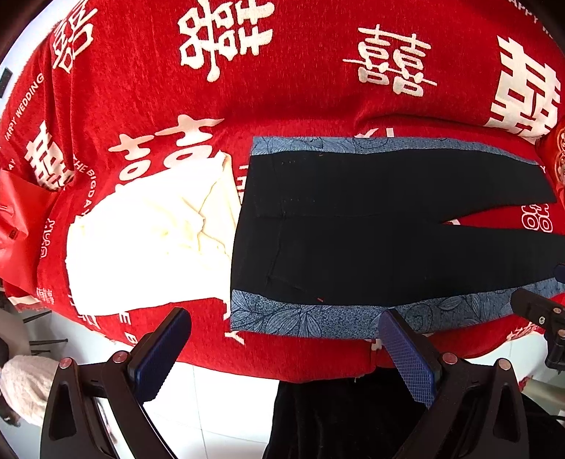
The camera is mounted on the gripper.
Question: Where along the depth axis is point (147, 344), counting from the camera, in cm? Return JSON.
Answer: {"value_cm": 7.4}

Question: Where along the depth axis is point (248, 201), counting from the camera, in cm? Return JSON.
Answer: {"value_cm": 38.5}

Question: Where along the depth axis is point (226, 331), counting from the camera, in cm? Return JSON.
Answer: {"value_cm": 33.4}

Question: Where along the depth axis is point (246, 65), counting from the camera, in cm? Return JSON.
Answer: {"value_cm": 34.5}

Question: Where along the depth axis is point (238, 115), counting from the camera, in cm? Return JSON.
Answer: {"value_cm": 45.6}

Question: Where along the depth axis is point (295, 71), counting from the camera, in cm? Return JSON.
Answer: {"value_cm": 35.8}

